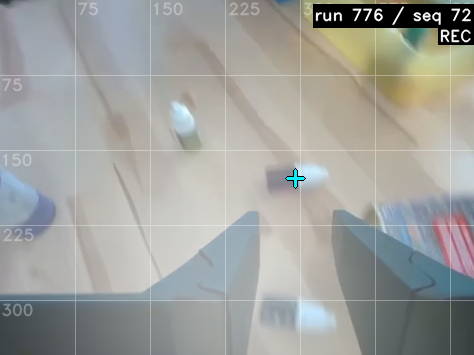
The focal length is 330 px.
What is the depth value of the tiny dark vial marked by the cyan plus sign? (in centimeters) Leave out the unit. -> 24.9
